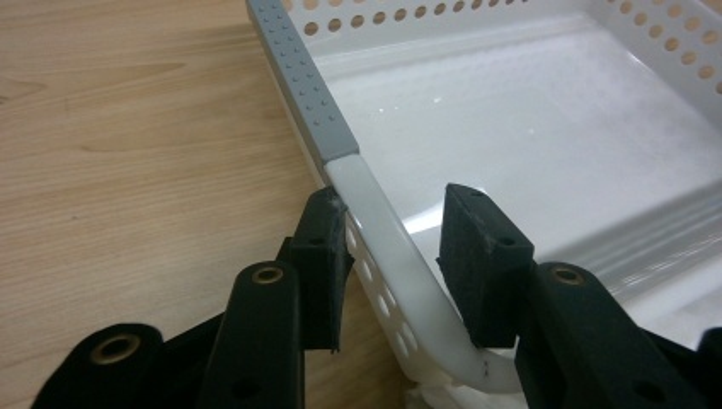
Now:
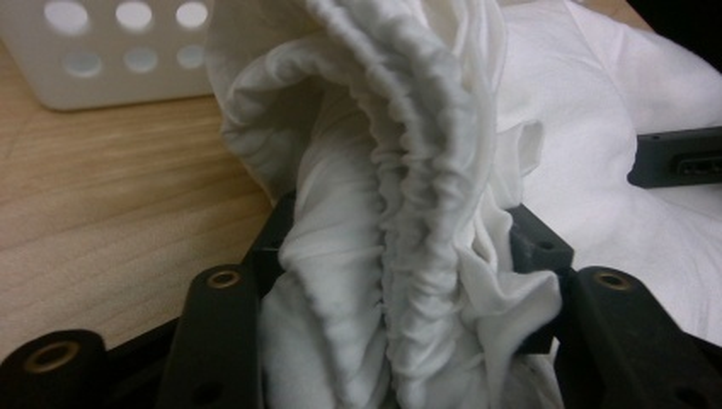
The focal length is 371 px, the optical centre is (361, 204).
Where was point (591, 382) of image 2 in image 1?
on the gripper
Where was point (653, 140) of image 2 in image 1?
out of view
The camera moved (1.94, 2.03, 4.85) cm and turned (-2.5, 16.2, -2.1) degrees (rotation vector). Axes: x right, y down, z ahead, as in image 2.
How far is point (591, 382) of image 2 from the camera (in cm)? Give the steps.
In image 1: it moves with the camera, so can't triangulate
Depth by eye ≈ 5.9 cm
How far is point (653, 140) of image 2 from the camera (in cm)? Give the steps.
In image 1: out of view, so can't triangulate
Depth by eye ≈ 15.0 cm
